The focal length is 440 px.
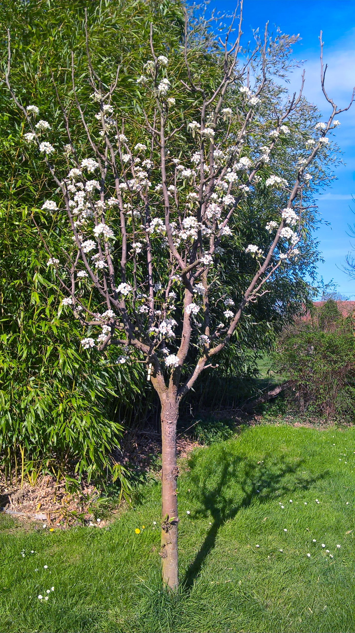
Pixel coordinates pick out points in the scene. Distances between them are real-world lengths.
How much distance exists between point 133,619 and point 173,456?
821mm

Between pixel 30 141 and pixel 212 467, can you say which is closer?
pixel 30 141

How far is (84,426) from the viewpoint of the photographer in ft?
10.0

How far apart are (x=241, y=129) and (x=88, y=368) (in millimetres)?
1873

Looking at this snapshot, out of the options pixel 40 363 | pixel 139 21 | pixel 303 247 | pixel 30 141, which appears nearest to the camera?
pixel 30 141

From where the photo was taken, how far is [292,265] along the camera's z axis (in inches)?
237

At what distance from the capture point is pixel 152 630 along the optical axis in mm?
2023

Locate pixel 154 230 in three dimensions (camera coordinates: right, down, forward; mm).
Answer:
(-129, -473, 2432)

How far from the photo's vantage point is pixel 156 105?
7.25 feet

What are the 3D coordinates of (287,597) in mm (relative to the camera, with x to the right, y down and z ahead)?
(587, 1505, 2354)

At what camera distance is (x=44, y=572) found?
7.90 ft

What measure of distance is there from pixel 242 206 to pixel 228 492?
2624 mm

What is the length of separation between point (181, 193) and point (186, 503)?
2442mm

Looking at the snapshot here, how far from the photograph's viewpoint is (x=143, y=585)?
229 centimetres

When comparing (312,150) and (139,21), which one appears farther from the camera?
(139,21)

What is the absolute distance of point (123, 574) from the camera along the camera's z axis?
97.1 inches

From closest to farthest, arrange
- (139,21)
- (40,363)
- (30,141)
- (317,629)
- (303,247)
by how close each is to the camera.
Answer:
(317,629) → (30,141) → (40,363) → (139,21) → (303,247)

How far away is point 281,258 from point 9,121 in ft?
8.05

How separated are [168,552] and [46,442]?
139cm

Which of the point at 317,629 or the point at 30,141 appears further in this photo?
the point at 30,141

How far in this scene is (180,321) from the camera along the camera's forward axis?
172 inches

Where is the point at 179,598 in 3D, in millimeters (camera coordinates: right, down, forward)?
(11, 1381, 2152)

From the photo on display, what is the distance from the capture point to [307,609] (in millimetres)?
2273
